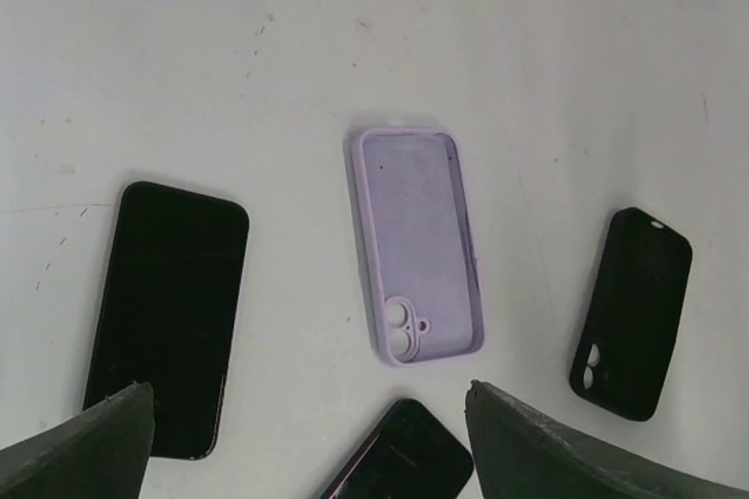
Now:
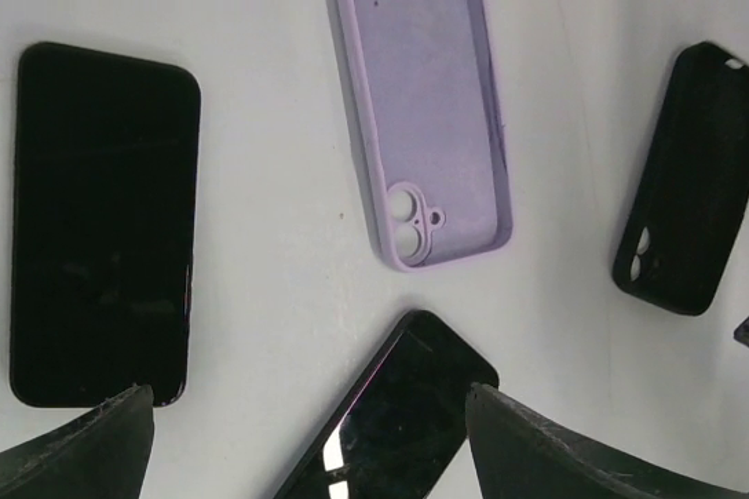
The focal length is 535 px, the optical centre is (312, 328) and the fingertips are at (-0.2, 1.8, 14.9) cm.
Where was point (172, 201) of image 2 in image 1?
[221, 300]
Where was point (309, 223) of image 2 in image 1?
[322, 323]
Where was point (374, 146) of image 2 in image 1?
[376, 267]
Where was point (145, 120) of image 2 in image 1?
[207, 239]
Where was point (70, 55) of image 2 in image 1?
[160, 191]
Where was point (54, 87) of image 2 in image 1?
[145, 211]
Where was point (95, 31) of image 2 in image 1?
[179, 175]
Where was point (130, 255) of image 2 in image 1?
[184, 339]
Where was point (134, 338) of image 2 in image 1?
[179, 403]
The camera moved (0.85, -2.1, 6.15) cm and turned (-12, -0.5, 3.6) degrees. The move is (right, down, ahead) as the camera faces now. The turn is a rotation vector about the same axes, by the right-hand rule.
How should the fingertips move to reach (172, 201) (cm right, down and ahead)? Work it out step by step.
Match in image 1: (221, 300)
Lens distortion: small
Corrected for the turn = (221, 300) rotated by (12, 0.5, -3.6) degrees = (218, 191)
Shift in x = 218 - 172 = 46 px
Pixels from centre = 218 - 312 = -94 px
Depth = (focal length * move right - pixels from centre * move ahead) / shift = (535 * 0.85 - (-94) * 6.15) / 46 = (454.75 - (-578.1)) / 46 = 1032.85 / 46 = 22.5 cm
Right of the camera = (x - centre x) * depth / focal length = (172 - 312) * 22.5 / 535 = -5.9 cm
Down from the camera = (y - centre y) * depth / focal length = (201 - 328) * 22.5 / 535 = -5.3 cm
From the fingertips = (right, down, depth) - fingertips = (-5.9, -5.3, 22.5) - (-0.2, 1.8, 14.9) = (-5.7, -7.1, 7.6) cm
Between the fingers? no
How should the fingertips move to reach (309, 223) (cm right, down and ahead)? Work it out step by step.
Match in image 1: (322, 323)
Lens distortion: small
Corrected for the turn = (322, 323) rotated by (12, 0.5, -3.6) degrees = (323, 208)
Shift in y = 208 - 223 = -15 px
Pixels from centre = 208 - 328 = -120 px
Depth = (focal length * move down - pixels from centre * move ahead) / shift = (535 * (-2.1) - (-120) * 6.15) / (-15) = (-1123.5 - (-738)) / (-15) = -385.5 / (-15) = 25.7 cm
Right of the camera = (x - centre x) * depth / focal length = (309 - 312) * 25.7 / 535 = -0.1 cm
Down from the camera = (y - centre y) * depth / focal length = (223 - 328) * 25.7 / 535 = -5.0 cm
From the fingertips = (right, down, depth) - fingertips = (-0.1, -5.0, 25.7) - (-0.2, 1.8, 14.9) = (0.1, -6.8, 10.8) cm
Between the fingers? no
